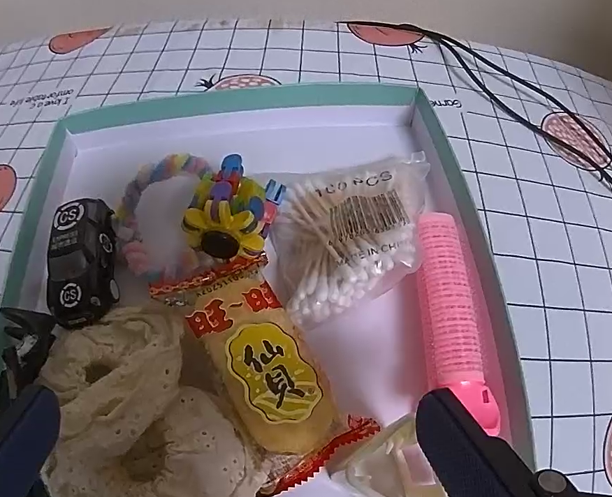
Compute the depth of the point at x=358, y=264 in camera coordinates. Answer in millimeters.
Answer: About 169 millimetres.
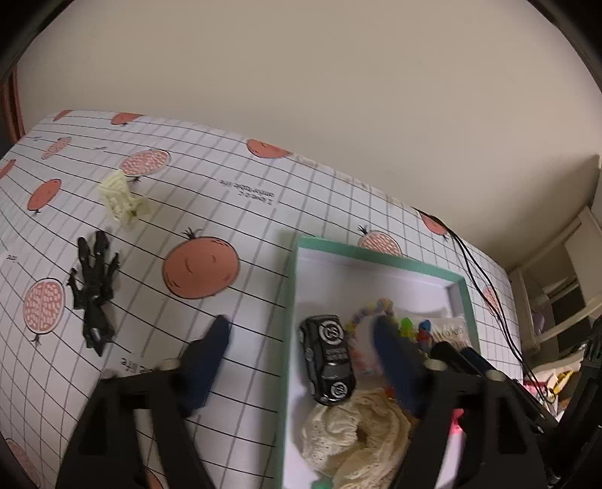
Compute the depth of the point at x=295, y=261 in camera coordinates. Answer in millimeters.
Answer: About 186 millimetres.
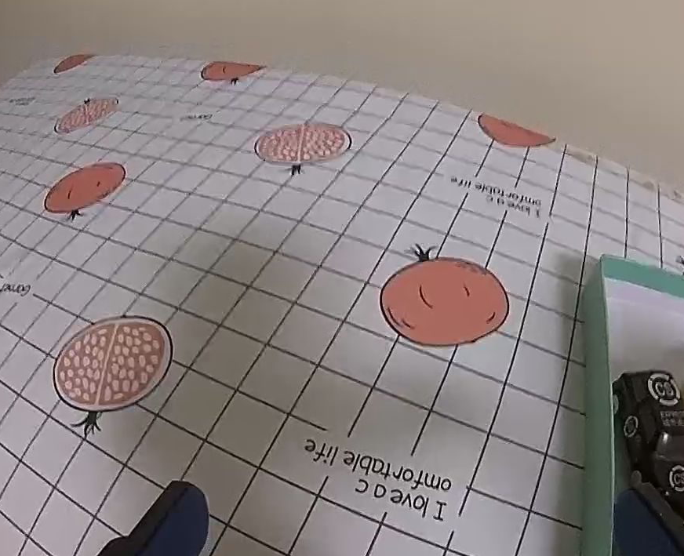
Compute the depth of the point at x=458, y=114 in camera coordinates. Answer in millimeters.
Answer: About 393 millimetres.
